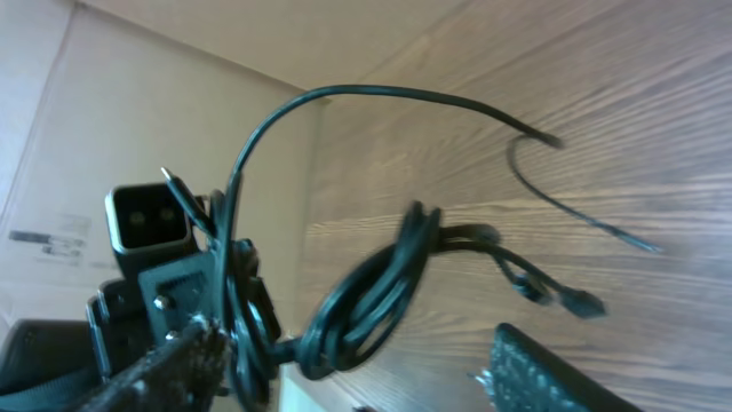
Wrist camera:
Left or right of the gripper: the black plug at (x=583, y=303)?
right

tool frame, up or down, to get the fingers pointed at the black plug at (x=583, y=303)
down

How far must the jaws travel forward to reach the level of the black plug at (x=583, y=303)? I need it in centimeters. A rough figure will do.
24

